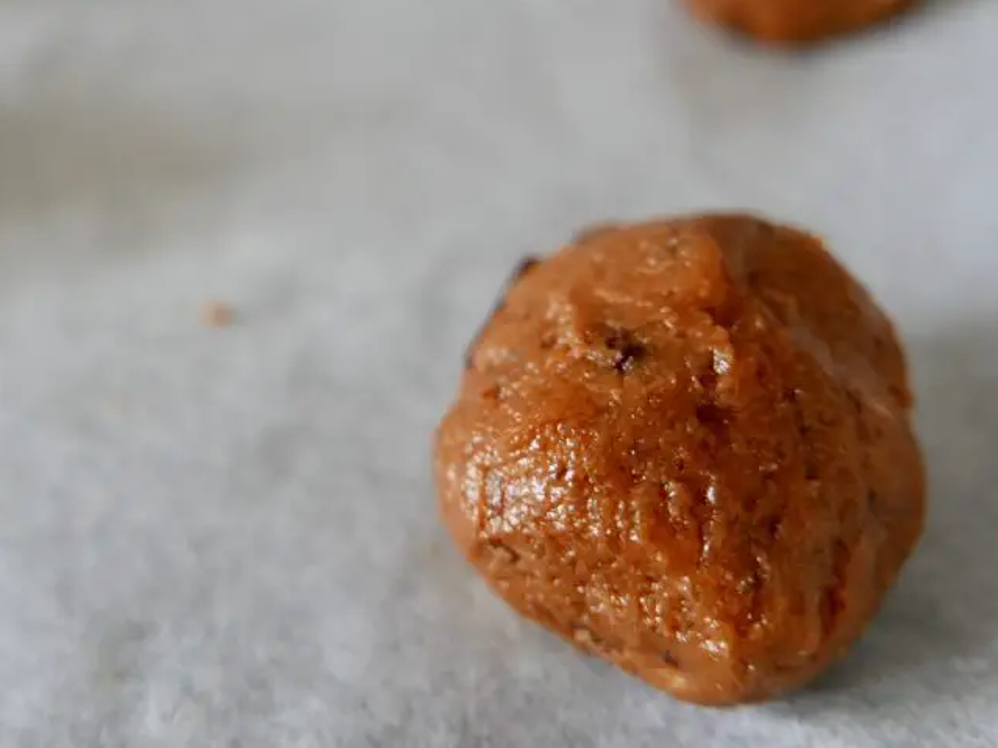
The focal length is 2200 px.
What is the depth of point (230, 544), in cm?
18.6
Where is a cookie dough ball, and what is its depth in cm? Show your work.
Pixel: (689, 455)
Opposite edges: (516, 277), (858, 633)
Apparent span = √((858 − 516)² + (633 − 277)²) = 494 px
Physical span ≈ 3.8 cm
Distance from the camera = focal length × physical span / apparent span = 2200 × 3.8 / 494 = 16.9 cm
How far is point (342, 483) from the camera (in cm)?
19.2
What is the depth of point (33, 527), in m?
0.187
